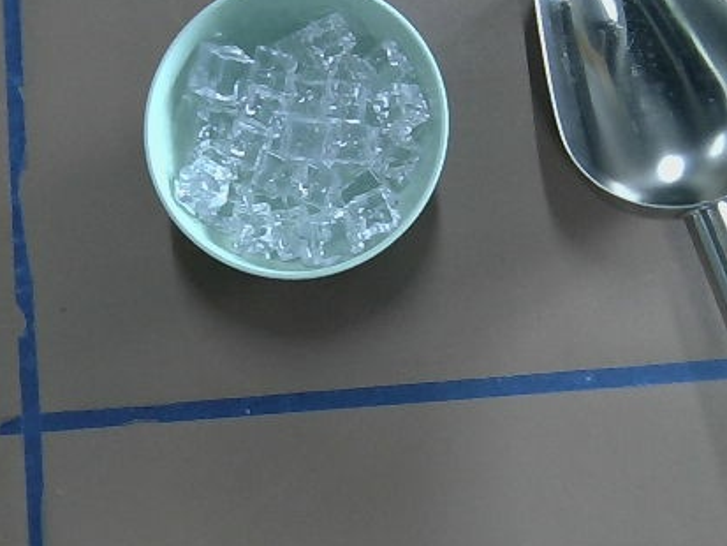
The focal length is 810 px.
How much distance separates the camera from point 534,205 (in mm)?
409

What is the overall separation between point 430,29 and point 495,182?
0.085 m

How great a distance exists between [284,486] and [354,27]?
0.226m

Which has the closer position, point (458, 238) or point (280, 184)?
point (280, 184)

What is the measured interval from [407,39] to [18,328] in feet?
0.801

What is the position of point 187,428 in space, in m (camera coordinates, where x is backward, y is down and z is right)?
(-0.409, 0.079, -0.089)

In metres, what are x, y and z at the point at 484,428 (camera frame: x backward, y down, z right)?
(-0.402, 0.077, 0.060)

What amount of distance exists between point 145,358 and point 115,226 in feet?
0.230

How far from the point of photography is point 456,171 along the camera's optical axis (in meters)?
0.413

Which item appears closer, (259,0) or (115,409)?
(259,0)

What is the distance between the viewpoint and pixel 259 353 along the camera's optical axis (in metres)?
0.410

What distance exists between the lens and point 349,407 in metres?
0.406

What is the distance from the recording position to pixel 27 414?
413 millimetres

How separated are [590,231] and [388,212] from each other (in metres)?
0.110

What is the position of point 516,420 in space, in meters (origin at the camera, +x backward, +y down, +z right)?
(-0.402, 0.072, 0.075)

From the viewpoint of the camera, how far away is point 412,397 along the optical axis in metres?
0.405

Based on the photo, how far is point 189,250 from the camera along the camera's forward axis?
0.416 meters

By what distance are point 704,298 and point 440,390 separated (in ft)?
0.445

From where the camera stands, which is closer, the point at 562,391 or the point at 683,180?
the point at 683,180

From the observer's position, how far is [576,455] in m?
0.399

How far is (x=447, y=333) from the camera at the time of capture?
0.406 metres
